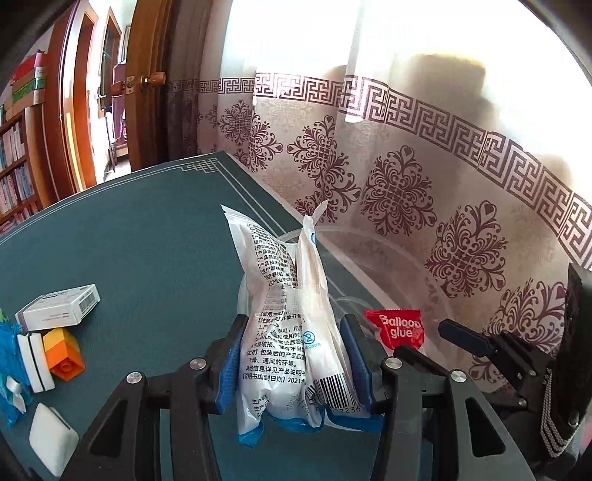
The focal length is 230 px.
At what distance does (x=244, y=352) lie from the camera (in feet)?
0.281

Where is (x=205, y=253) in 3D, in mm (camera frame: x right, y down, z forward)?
(-109, -8, 256)

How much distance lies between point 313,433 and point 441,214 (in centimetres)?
28.1

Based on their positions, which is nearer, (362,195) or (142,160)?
(362,195)

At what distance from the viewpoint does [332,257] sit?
28.5 centimetres

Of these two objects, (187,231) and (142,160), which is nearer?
(187,231)

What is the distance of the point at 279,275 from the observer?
0.342 ft

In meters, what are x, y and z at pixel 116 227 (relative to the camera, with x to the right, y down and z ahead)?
(-0.268, -0.049, 0.256)

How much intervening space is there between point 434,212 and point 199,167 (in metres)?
0.433

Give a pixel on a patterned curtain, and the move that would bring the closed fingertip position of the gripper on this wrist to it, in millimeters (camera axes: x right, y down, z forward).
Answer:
(426, 185), offset (171, -134, 127)

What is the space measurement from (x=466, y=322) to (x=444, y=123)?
25.7 centimetres

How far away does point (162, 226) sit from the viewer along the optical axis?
0.274 m

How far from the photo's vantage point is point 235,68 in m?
0.435

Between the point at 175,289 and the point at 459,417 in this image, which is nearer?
the point at 459,417

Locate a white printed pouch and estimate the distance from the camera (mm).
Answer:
(289, 315), 93 mm

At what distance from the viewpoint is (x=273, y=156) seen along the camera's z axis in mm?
394

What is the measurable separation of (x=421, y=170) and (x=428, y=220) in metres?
0.068

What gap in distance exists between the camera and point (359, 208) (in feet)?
1.000

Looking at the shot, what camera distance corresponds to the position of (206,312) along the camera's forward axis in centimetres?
20.3

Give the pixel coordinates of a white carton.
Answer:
(59, 307)

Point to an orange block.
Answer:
[65, 352]

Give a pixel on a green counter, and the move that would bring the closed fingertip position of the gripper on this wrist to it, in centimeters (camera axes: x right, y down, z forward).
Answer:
(130, 229), offset (-23.8, -7.8, 12.8)
